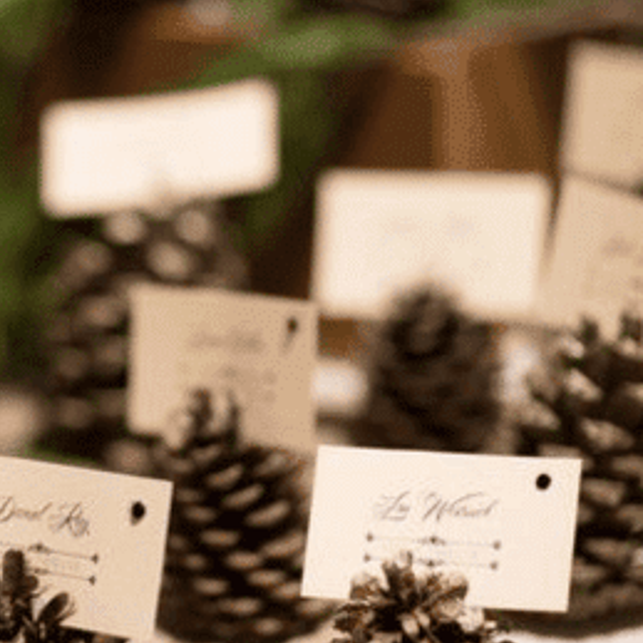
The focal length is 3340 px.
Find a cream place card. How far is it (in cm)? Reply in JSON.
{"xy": [445, 522], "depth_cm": 108.0}
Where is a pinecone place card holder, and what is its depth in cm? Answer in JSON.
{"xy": [48, 621], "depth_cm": 106.2}
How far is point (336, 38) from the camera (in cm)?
136.4
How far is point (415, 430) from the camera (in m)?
1.298
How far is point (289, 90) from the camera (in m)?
1.372
